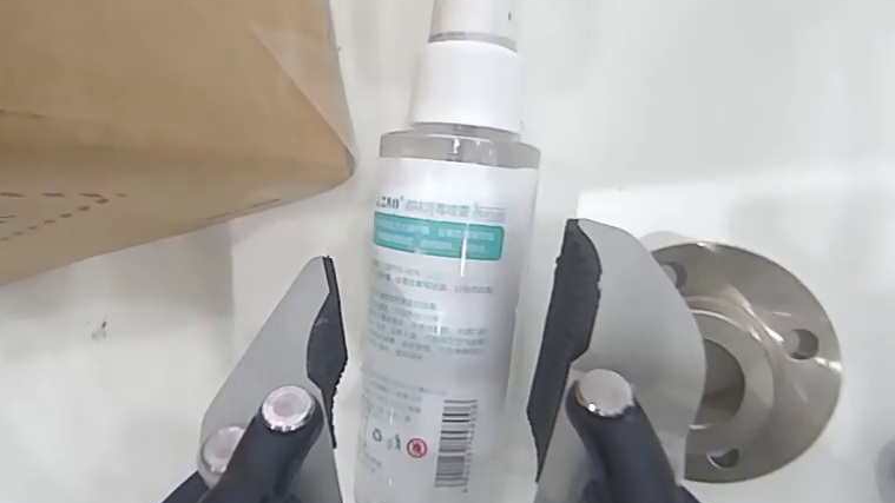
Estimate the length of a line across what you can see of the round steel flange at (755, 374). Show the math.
Actual span ≈ 4.9 cm
Opposite edges: (732, 245), (773, 470)
Apparent span = √((773 - 732)² + (470 - 245)²) = 229 px
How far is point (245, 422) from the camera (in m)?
0.086
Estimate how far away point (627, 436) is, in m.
0.076
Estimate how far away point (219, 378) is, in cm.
21.6
